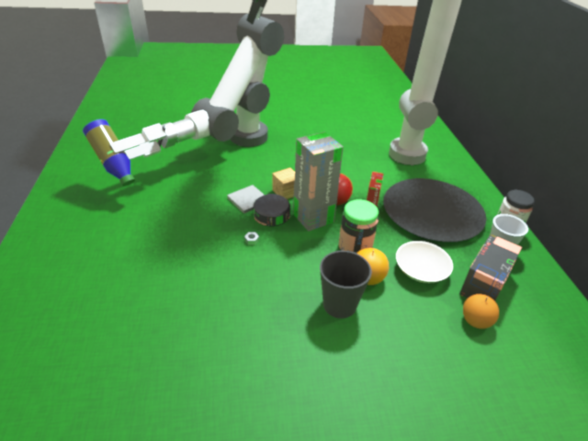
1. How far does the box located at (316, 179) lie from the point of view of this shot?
90.7 centimetres.
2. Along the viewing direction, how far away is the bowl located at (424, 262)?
92.0 centimetres.
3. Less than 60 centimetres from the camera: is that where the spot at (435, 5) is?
Nope.
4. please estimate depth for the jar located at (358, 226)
86.9 centimetres.
